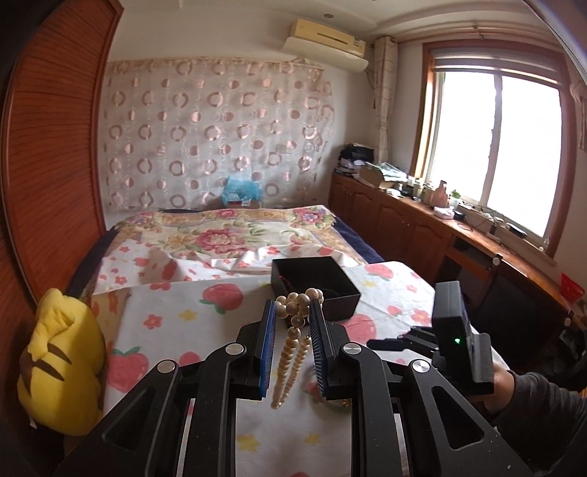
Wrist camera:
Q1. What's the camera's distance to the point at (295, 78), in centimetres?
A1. about 170.3 centimetres

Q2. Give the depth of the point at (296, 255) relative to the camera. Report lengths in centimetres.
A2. about 105.0 centimetres

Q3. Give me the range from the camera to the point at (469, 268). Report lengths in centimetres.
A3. about 105.6 centimetres

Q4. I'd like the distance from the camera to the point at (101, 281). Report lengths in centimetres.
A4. about 57.0 centimetres

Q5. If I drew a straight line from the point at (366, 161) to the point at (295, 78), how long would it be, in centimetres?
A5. about 111.4 centimetres

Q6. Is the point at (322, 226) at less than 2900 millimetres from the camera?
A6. yes

